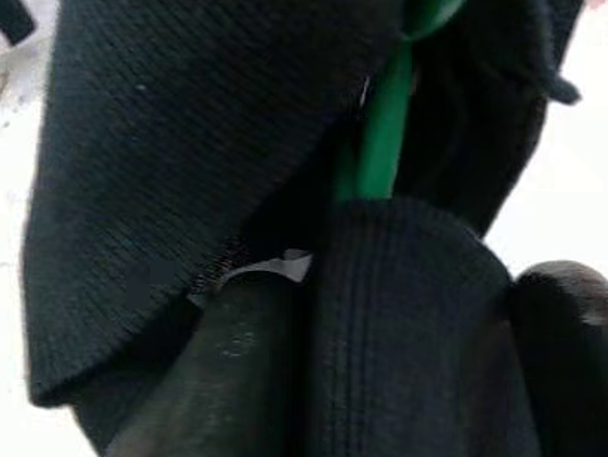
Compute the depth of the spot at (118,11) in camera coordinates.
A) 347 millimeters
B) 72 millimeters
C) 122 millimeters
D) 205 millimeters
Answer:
B)
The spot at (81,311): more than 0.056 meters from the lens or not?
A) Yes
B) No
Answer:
A)
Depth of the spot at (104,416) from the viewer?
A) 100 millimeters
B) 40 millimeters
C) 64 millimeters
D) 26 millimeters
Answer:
A)
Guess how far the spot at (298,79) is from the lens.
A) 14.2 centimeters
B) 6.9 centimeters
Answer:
B)
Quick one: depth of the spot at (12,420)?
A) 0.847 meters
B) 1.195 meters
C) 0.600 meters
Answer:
A)
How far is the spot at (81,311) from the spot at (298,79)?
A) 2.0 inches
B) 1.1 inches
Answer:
A)
